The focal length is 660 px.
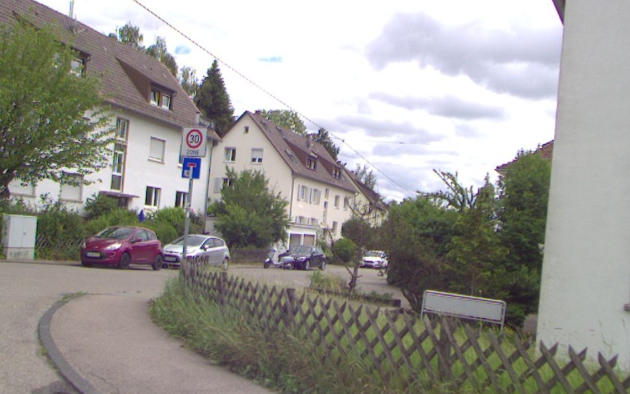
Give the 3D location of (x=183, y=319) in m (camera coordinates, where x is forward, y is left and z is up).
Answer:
(8.26, 1.70, -1.51)

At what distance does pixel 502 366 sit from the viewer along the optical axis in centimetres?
515

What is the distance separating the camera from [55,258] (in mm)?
22134

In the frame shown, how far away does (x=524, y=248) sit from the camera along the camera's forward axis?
28891 mm

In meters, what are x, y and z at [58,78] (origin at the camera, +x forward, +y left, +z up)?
(21.38, 8.49, 3.75)

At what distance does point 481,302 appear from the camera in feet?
52.7

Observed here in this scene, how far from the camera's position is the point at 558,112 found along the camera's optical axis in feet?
34.0

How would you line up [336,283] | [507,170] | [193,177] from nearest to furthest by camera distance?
[193,177], [336,283], [507,170]

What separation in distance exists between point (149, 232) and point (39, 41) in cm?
755

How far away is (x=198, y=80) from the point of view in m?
69.4

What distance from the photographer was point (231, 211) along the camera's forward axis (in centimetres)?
3993

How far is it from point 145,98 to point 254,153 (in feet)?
72.2

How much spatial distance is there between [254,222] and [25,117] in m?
20.6

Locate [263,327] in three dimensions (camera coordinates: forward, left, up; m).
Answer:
(6.81, 0.55, -1.31)

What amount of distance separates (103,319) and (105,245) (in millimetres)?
13012

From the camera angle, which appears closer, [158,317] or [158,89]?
[158,317]

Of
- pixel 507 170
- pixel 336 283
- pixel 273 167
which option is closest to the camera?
pixel 336 283

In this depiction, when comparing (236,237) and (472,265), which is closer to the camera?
(472,265)

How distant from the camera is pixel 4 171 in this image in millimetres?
22443

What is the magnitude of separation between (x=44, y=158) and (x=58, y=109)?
3655mm

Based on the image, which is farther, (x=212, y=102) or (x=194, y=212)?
(x=212, y=102)

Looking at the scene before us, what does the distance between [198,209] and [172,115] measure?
21.6 ft

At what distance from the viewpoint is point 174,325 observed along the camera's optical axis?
8.78 metres
